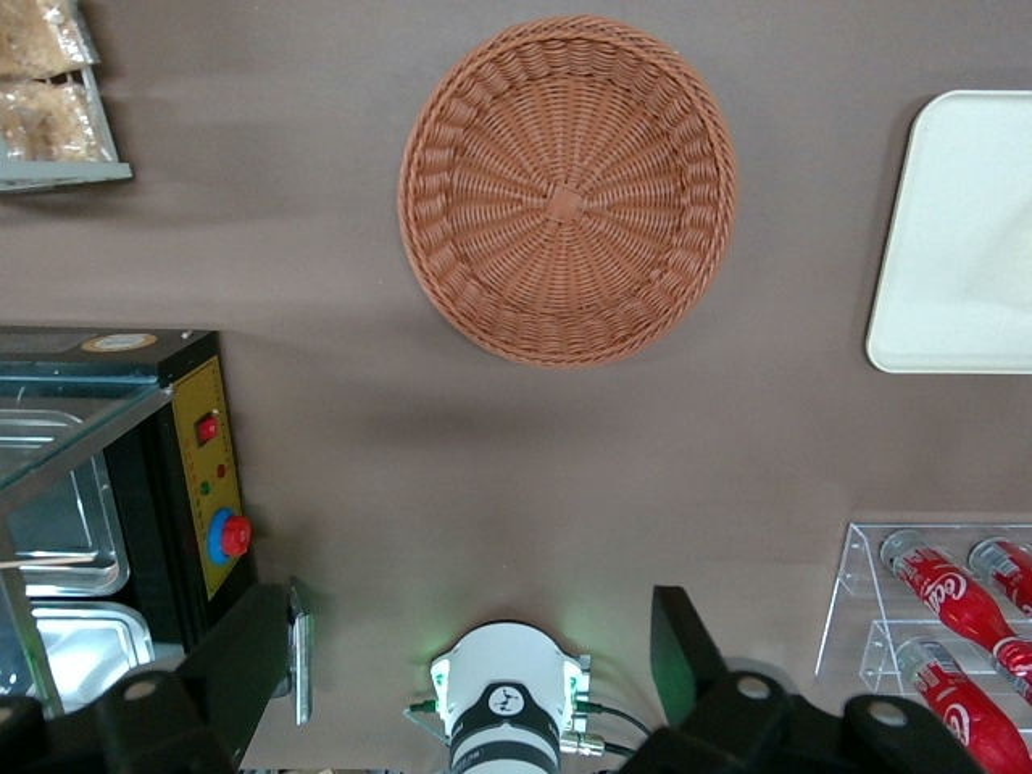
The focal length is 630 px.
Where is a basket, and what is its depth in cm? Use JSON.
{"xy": [568, 186], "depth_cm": 58.2}
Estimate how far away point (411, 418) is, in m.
0.68
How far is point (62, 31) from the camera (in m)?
0.52
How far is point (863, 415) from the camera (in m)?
0.68
